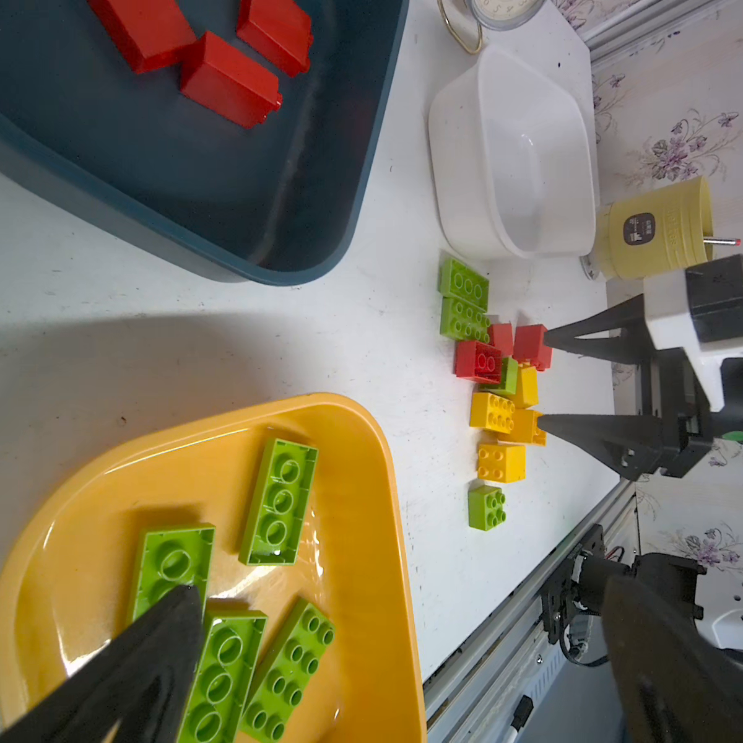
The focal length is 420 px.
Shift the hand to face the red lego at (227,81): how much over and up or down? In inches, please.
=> 3.4 inches to the left and 4.5 inches up, roughly.
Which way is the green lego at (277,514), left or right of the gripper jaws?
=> left
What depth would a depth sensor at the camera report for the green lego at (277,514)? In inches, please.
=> 9.5 inches or so.
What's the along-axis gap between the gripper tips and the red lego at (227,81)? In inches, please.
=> Around 7.3 inches to go.
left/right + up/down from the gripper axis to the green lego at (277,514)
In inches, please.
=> The sideways and vertical offset from the gripper's axis to the green lego at (277,514) is 2.9 inches to the left and 3.6 inches down.
